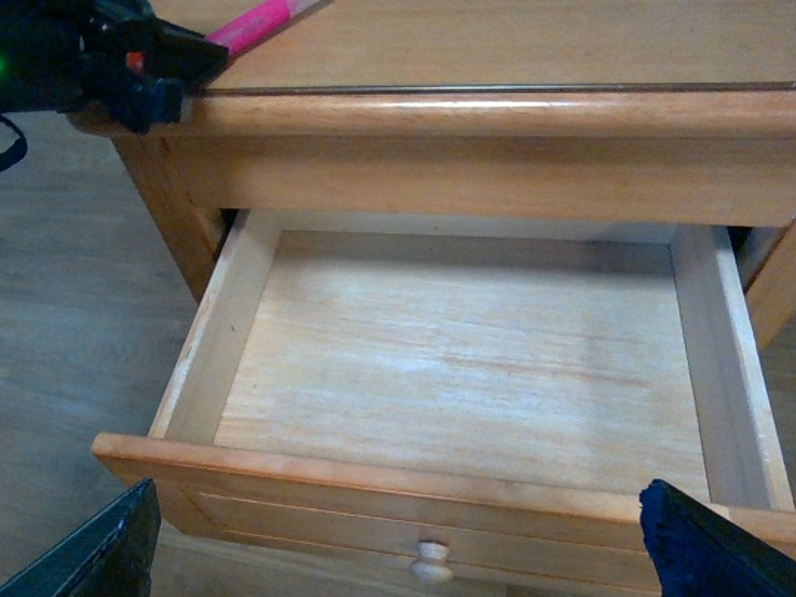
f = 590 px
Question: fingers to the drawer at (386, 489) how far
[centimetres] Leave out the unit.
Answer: 19

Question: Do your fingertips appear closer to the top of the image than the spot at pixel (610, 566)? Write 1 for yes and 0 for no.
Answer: 1

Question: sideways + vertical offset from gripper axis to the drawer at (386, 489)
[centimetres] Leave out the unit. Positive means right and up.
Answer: (1, -13)

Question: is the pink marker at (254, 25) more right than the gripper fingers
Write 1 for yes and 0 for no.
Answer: 0

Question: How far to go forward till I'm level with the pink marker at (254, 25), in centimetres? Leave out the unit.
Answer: 33

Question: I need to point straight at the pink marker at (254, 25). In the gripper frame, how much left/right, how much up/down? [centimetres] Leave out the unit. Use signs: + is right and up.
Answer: (-6, 7)

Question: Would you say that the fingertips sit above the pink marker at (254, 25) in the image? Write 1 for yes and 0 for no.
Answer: 0

